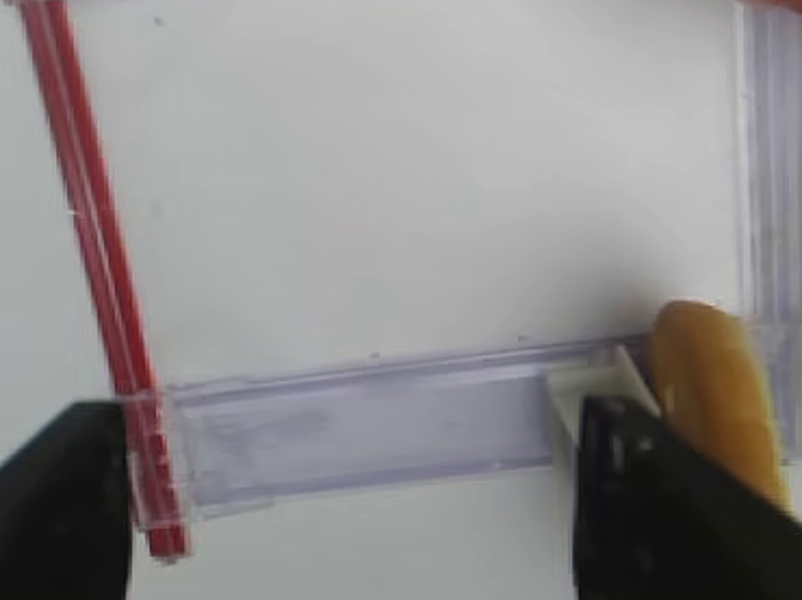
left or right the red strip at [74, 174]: left
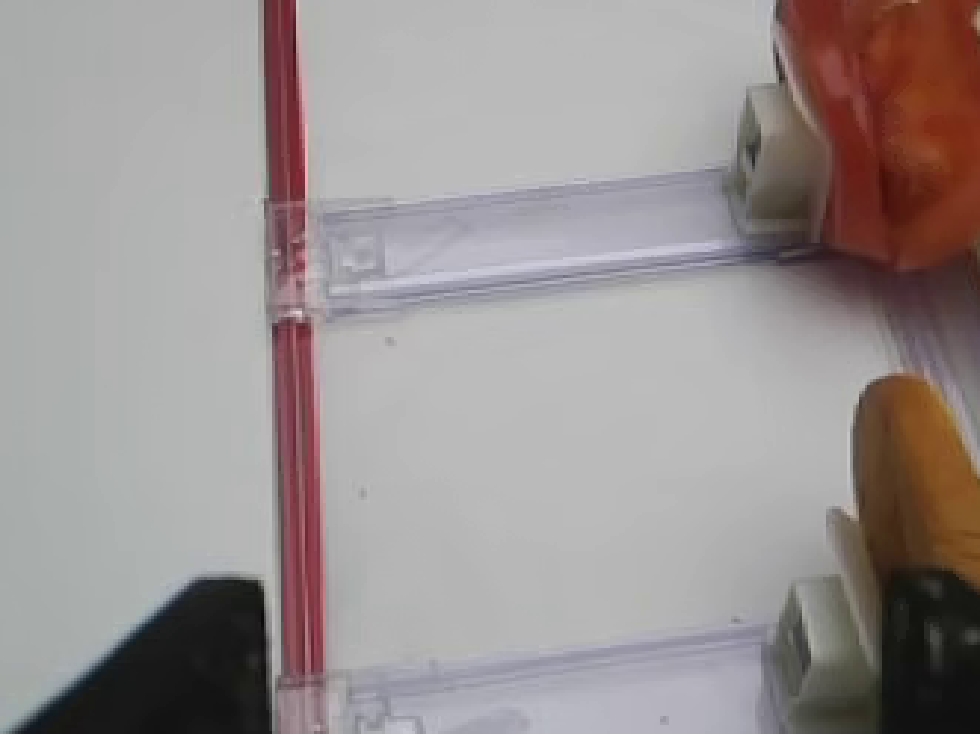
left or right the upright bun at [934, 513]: right
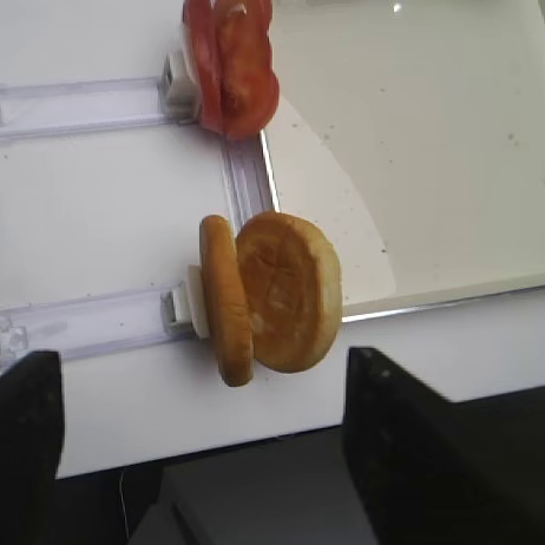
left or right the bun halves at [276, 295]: right
